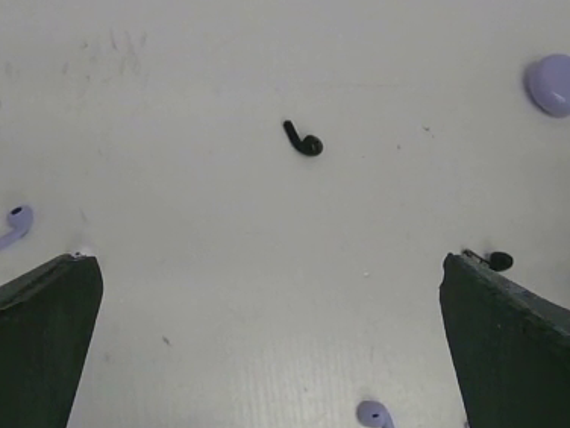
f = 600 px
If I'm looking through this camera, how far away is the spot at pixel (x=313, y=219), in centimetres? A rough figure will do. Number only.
40
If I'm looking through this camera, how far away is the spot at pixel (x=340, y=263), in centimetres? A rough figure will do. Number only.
39
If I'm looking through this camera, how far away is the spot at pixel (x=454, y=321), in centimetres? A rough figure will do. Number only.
14
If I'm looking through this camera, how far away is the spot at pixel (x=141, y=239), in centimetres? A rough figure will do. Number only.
37
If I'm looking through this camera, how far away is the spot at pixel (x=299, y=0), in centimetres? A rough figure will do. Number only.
44
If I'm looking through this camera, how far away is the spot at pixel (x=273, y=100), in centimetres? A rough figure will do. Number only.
42
